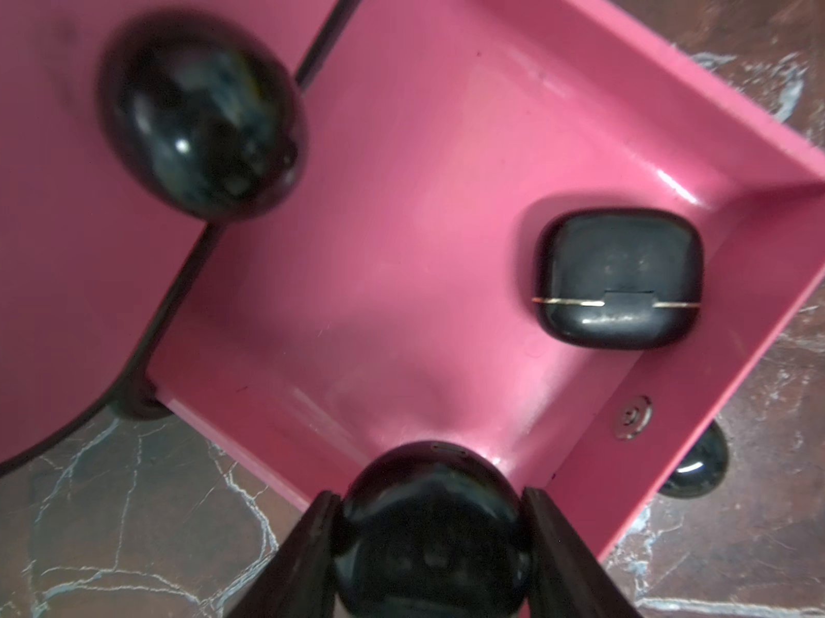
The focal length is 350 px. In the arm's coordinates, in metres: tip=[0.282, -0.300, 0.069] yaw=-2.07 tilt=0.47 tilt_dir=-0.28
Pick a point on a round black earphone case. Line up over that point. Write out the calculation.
Round black earphone case: at (431, 535)
Going straight down, the gripper lands at: (430, 503)
Error right in the picture ~ 0.003 m
Error up in the picture ~ 0.007 m, after correcting for the viewing angle (in raw pixels, the point is below the landing spot)
Picture right, in the arm's axes = (cos(yaw), sin(yaw)) = (cos(-2.07), sin(-2.07)) = (-0.479, -0.878)
Picture up, in the arm's axes = (-sin(yaw), cos(yaw)) = (0.878, -0.479)
Move = error right * picture right + error up * picture up = 0.003 * (-0.479, -0.878) + 0.007 * (0.878, -0.479) = (0.005, -0.006) m
Goal = tip + move = (0.282, -0.300) + (0.005, -0.006) = (0.287, -0.306) m
Distance to move = sqrt(0.005**2 + (-0.006)**2) = 0.008 m
Lined up to begin with (within 0.02 m)? 0.008 < 0.02, so yes
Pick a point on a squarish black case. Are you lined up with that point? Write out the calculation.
Squarish black case: at (619, 279)
Going straight down, the gripper lands at: (430, 503)
Error right in the picture ~ 0.057 m
Error up in the picture ~ 0.058 m
Picture right, in the arm's axes = (cos(yaw), sin(yaw)) = (cos(-2.07), sin(-2.07)) = (-0.479, -0.878)
Picture up, in the arm's axes = (-sin(yaw), cos(yaw)) = (0.878, -0.479)
Move = error right * picture right + error up * picture up = 0.057 * (-0.479, -0.878) + 0.058 * (0.878, -0.479) = (0.024, -0.078) m
Goal = tip + move = (0.282, -0.300) + (0.024, -0.078) = (0.306, -0.378) m
Distance to move = sqrt(0.024**2 + (-0.078)**2) = 0.082 m
Lined up (within 0.02 m)? 0.082 >= 0.02, so no
